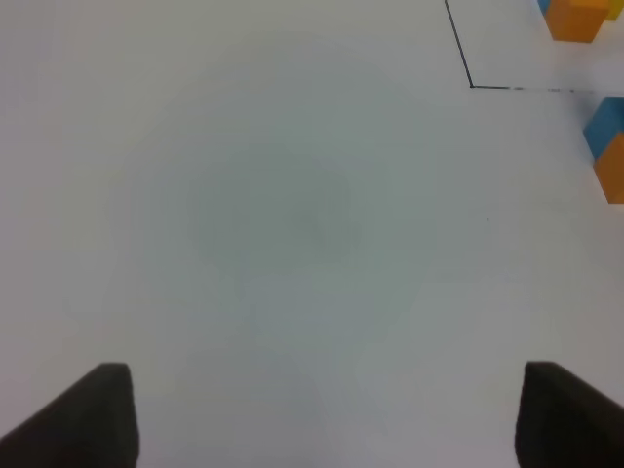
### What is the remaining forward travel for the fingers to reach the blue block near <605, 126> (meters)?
0.367 m

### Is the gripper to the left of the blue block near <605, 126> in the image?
yep

